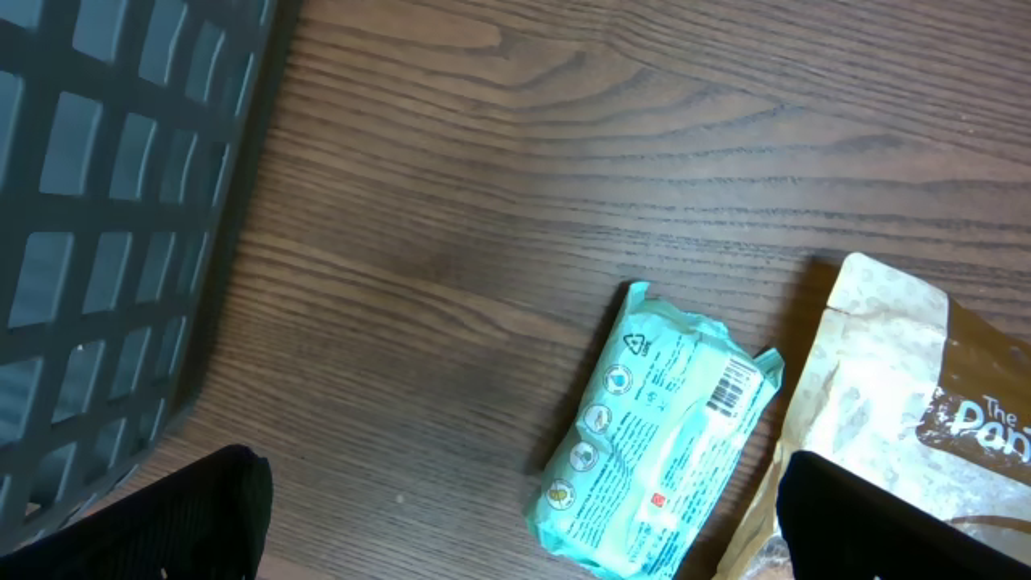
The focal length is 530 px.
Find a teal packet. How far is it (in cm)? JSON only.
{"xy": [638, 469], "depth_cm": 22.8}
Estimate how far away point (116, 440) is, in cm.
19.5
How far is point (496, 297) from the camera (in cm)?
25.2
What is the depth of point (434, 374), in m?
0.257
